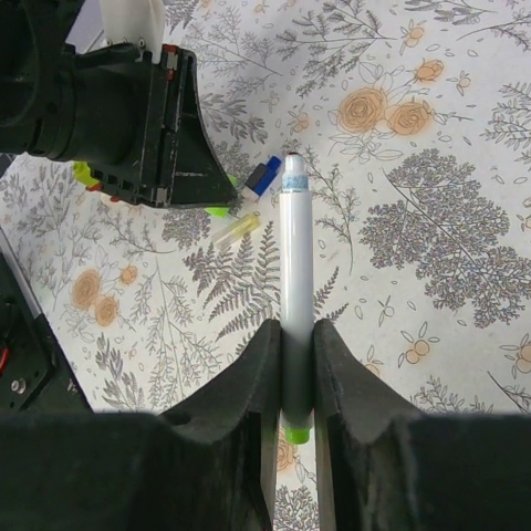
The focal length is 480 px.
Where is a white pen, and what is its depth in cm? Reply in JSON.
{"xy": [297, 253], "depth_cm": 13.0}
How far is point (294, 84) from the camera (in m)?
0.406
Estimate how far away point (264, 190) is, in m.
0.388
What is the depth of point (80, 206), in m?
0.502
